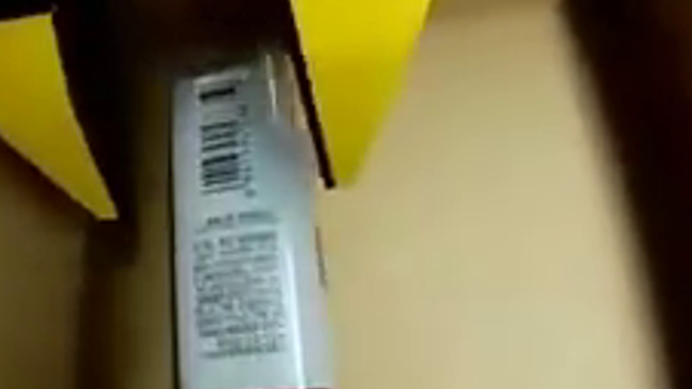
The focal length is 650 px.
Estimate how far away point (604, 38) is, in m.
0.152
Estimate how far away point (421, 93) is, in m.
0.162
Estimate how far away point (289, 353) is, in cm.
11.7
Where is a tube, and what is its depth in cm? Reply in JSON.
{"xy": [255, 350], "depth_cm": 11.8}
